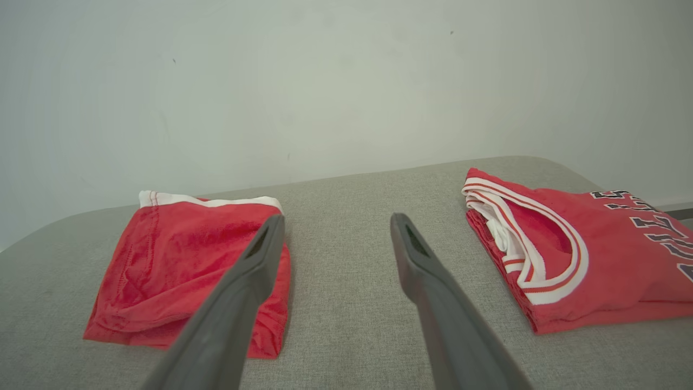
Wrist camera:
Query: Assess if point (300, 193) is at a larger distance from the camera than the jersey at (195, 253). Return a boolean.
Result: true
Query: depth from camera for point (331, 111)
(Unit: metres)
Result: approx. 0.595 metres
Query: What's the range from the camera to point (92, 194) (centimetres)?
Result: approx. 71.3 centimetres
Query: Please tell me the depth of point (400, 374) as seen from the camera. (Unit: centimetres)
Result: approx. 19.0 centimetres
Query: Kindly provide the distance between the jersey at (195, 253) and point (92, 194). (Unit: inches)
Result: approx. 28.7 inches
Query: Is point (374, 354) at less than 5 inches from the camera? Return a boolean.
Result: false
